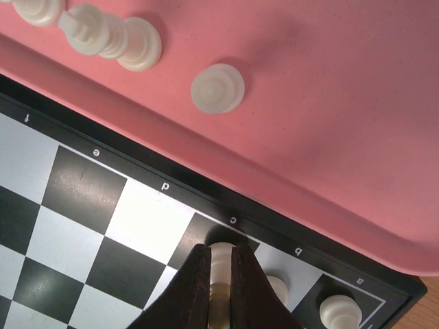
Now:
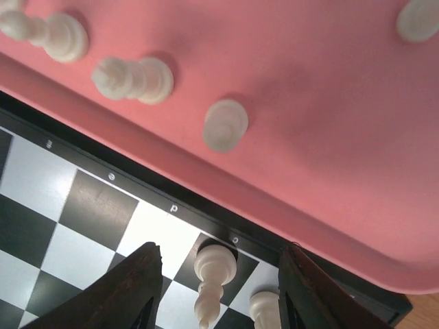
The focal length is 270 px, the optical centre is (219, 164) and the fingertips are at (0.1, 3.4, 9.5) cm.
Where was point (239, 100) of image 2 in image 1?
[234, 64]
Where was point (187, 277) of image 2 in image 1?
[182, 261]
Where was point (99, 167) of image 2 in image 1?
[81, 142]
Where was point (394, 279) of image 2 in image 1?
[407, 260]
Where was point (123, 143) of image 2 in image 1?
[105, 114]
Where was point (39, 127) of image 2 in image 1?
[15, 99]
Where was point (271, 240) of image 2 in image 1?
[274, 221]
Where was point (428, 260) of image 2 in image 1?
out of view
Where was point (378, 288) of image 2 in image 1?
[390, 271]
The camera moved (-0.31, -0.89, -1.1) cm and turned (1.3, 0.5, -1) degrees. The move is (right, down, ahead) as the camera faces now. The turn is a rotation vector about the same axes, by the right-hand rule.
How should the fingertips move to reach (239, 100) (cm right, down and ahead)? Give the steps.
Match in image 1: (234, 64)
Lens distortion: small
Without the rotation = (234, 64) rotated by (-1.3, -0.5, 1) degrees = (233, 71)
Parallax in y = 71 - 100 = -29 px
Pixels from centre = 71 - 164 = -93 px
Depth = (focal length * move down - pixels from centre * move ahead) / parallax = (270 * (-0.89) - (-93) * (-1.1)) / (-29) = (-240.3 - 102.3) / (-29) = -342.6 / (-29) = 11.8 cm
Right of the camera = (x - centre x) * depth / focal length = (239 - 219) * 11.8 / 270 = 0.9 cm
Down from the camera = (y - centre y) * depth / focal length = (100 - 164) * 11.8 / 270 = -2.8 cm
From the fingertips = (right, down, depth) - fingertips = (0.9, -2.8, 11.8) - (0.1, 3.4, 9.5) = (0.8, -6.2, 2.3) cm
Is that point where the fingertips would close? no
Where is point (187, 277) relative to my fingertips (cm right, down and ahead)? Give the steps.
Match in image 1: (182, 261)
Lens distortion: small
Without the rotation = (182, 261) rotated by (-1.3, -0.5, 1) degrees = (178, 267)
Parallax in y = 267 - 277 = -10 px
Pixels from centre = 267 - 164 = 103 px
Depth = (focal length * move down - pixels from centre * move ahead) / parallax = (270 * (-0.89) - 103 * (-1.1)) / (-10) = (-240.3 - (-113.3)) / (-10) = -127 / (-10) = 12.7 cm
Right of the camera = (x - centre x) * depth / focal length = (187 - 219) * 12.7 / 270 = -1.5 cm
Down from the camera = (y - centre y) * depth / focal length = (277 - 164) * 12.7 / 270 = 5.3 cm
From the fingertips = (right, down, depth) - fingertips = (-1.5, 5.3, 12.7) - (0.1, 3.4, 9.5) = (-1.6, 1.9, 3.2) cm
Is that point where the fingertips would close? no
